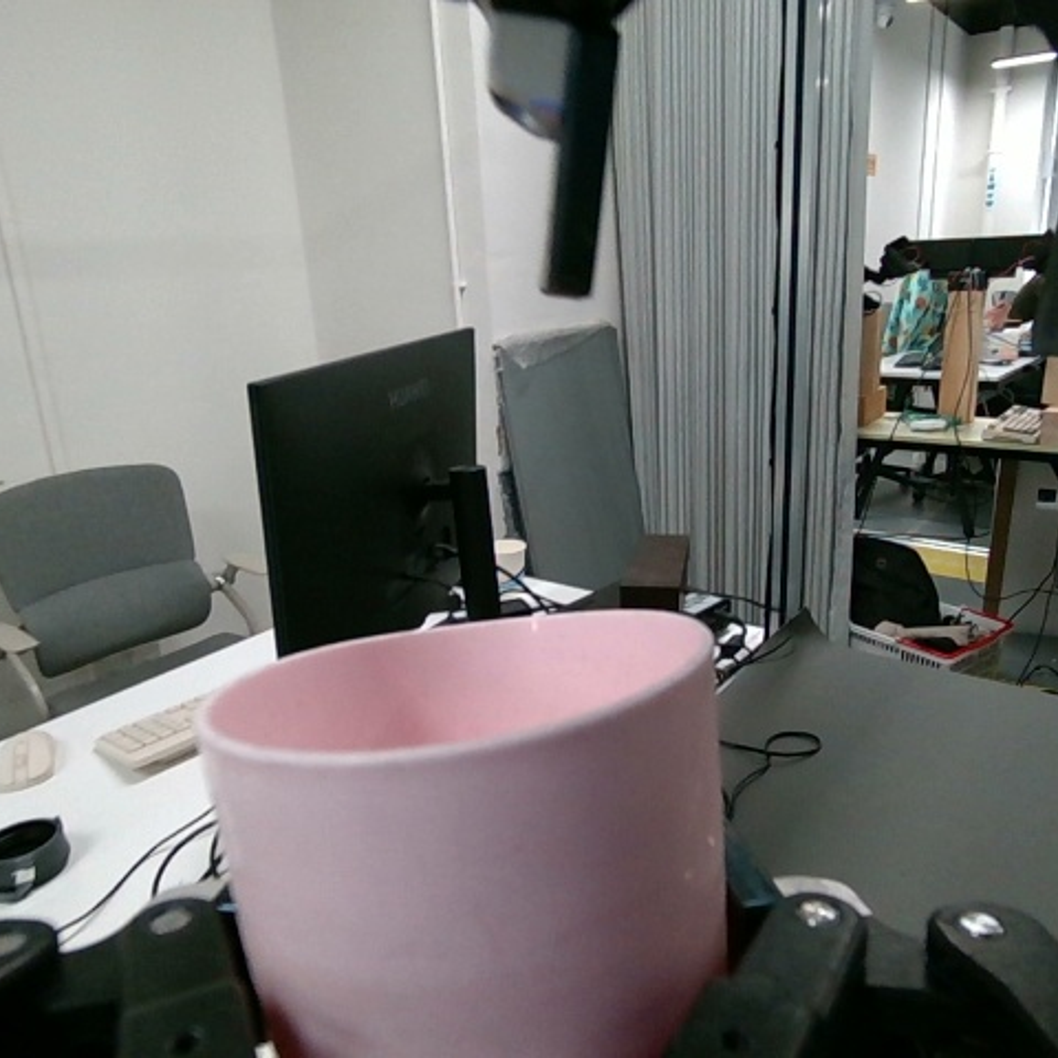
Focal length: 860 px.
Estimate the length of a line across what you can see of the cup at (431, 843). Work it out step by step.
Actual size ≈ 6.3 cm
Edge pixels: (225, 853), (722, 829)
Size in the image = sqrt((722 - 225)^2 + (853 - 829)^2) = 498 px
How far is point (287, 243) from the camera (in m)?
2.52
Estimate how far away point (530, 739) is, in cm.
9.2
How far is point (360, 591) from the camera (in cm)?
85.2
